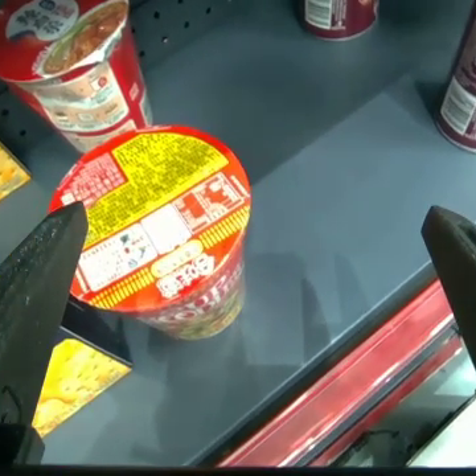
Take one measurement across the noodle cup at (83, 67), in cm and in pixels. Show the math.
Actual size ≈ 8.3 cm
Opposite edges: (9, 83), (136, 57)
Size in pixels = √((136 − 9)² + (83 − 57)²) = 130 px
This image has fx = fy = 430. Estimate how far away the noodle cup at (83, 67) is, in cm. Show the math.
Distance = focal length × actual size / size in pixels = 430 × 8.3 / 130 = 27.5 cm
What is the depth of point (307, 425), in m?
0.266
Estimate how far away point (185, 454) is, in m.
0.246
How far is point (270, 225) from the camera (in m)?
0.304
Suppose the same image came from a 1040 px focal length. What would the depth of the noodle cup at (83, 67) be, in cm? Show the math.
Distance = focal length × actual size / size in pixels = 1040 × 8.3 / 130 = 66.4 cm
